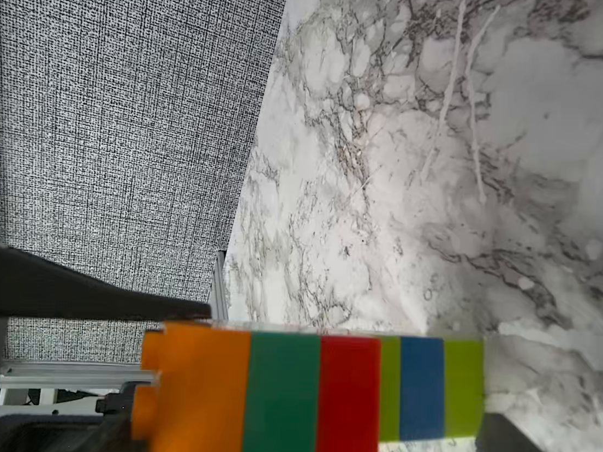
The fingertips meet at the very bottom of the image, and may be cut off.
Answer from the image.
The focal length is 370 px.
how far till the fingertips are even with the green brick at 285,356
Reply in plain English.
Roughly 1.3 centimeters.
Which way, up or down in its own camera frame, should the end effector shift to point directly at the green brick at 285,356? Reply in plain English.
Go up.
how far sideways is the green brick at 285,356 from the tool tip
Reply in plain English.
About 0.5 centimeters left.
